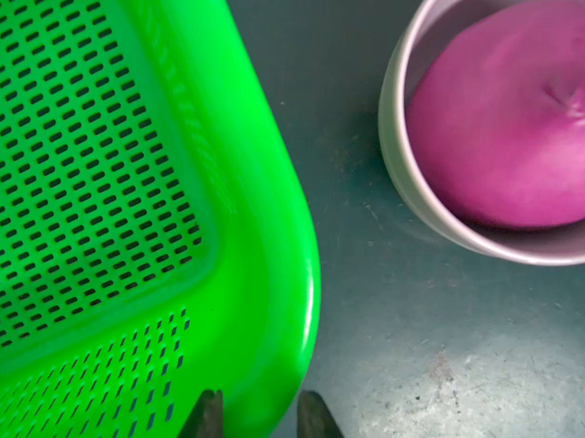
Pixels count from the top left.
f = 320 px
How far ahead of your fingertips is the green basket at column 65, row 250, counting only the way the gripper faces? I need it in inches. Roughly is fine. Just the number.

3

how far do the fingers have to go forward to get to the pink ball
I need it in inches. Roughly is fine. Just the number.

2

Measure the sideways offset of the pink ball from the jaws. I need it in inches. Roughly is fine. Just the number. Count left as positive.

-4

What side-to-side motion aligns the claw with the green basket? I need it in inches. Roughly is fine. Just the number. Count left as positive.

+4

